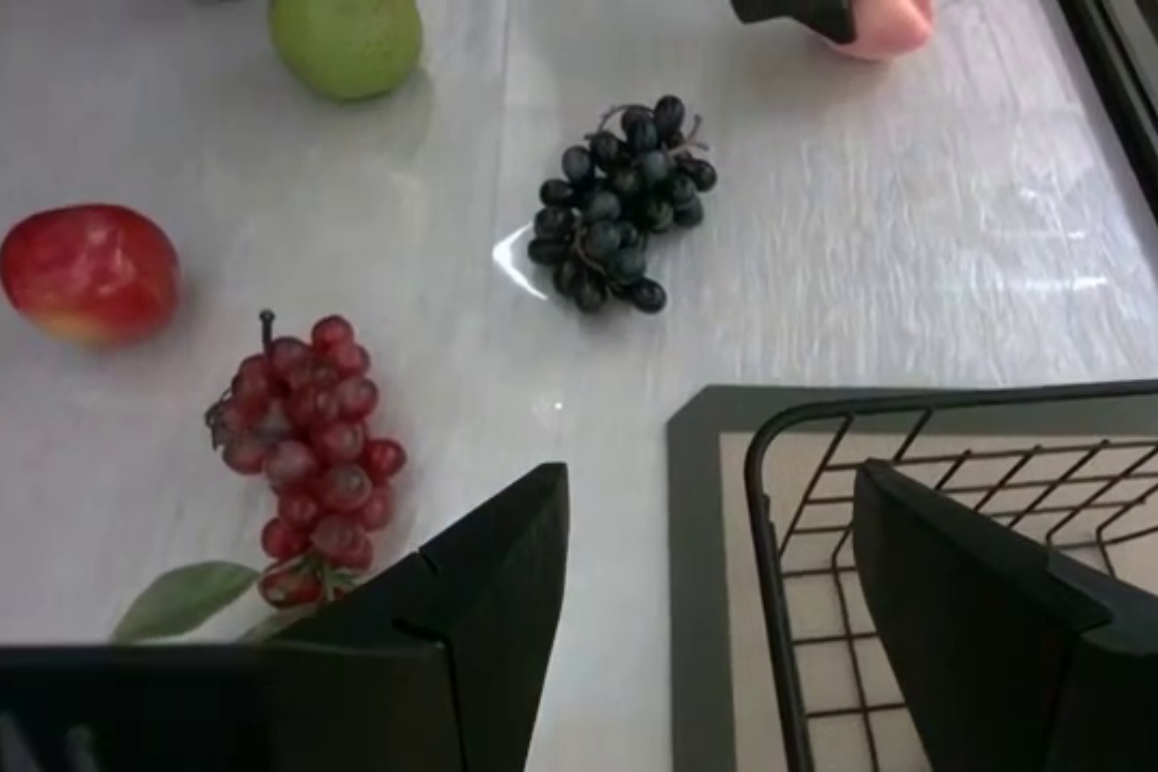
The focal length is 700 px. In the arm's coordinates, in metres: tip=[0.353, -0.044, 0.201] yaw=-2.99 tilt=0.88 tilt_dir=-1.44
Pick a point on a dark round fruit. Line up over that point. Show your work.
Dark round fruit: pixel (547, 254)
Spot straight below the gripper: (670, 674)
Offset right in the picture ~ -0.064 m
Offset up in the picture ~ 0.196 m
Picture right, in the arm's axes = (cos(yaw), sin(yaw)) = (cos(-2.99), sin(-2.99)) = (-0.989, -0.151)
Picture up, in the arm's axes = (-sin(yaw), cos(yaw)) = (0.151, -0.989)
Move = offset right * picture right + offset up * picture up = -0.064 * (-0.989, -0.151) + 0.196 * (0.151, -0.989) = (0.093, -0.184) m
New position = tip + move = (0.353, -0.044) + (0.093, -0.184) = (0.446, -0.228) m
Distance to move = sqrt(0.093**2 + (-0.184)**2) = 0.206 m
Lined up before moving (within 0.02 m)? 0.206 >= 0.02, so no
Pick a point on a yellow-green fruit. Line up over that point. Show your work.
Yellow-green fruit: pixel (348, 41)
Spot straight below the gripper: (670, 674)
Offset right in the picture ~ -0.179 m
Offset up in the picture ~ 0.311 m
Picture right, in the arm's axes = (cos(yaw), sin(yaw)) = (cos(-2.99), sin(-2.99)) = (-0.989, -0.151)
Picture up, in the arm's axes = (-sin(yaw), cos(yaw)) = (0.151, -0.989)
Move = offset right * picture right + offset up * picture up = -0.179 * (-0.989, -0.151) + 0.311 * (0.151, -0.989) = (0.224, -0.281) m
New position = tip + move = (0.353, -0.044) + (0.224, -0.281) = (0.577, -0.325) m
Distance to move = sqrt(0.224**2 + (-0.281)**2) = 0.359 m
Lined up before moving (within 0.02 m)? 0.359 >= 0.02, so no
